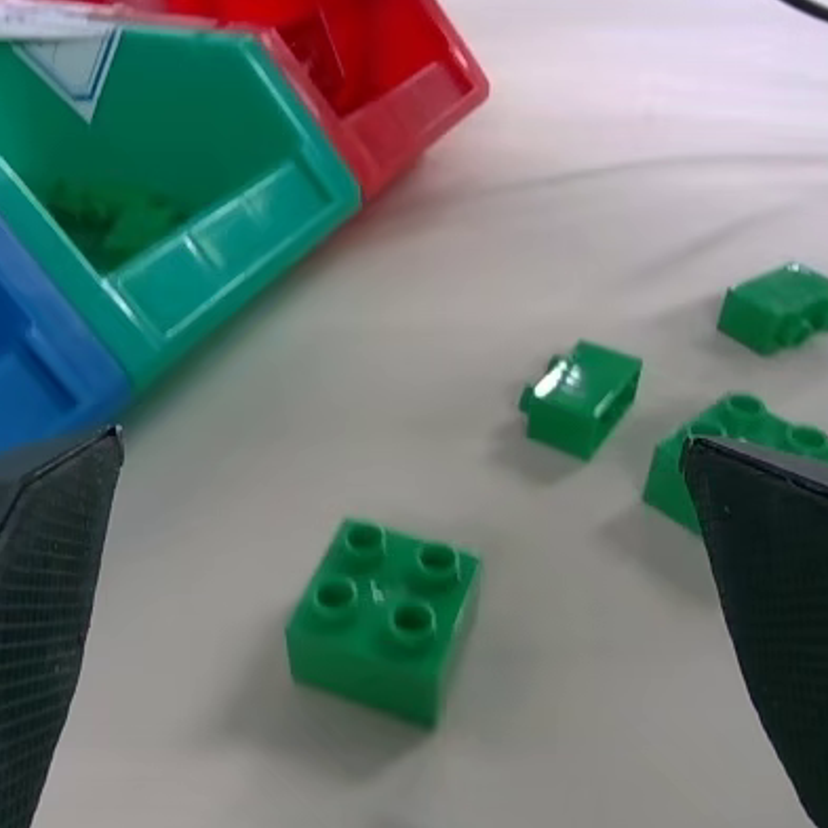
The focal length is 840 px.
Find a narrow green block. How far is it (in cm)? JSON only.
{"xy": [578, 403], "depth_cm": 21.9}
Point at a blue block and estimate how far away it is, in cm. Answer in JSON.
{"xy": [1, 384], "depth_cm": 18.4}
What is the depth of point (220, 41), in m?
0.280
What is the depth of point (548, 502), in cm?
21.1
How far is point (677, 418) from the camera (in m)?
0.233
